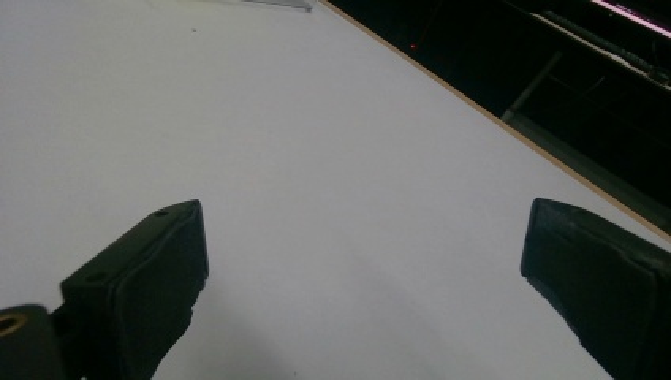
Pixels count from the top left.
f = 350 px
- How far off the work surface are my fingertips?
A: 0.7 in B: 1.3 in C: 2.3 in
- C
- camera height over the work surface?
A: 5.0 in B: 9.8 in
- A
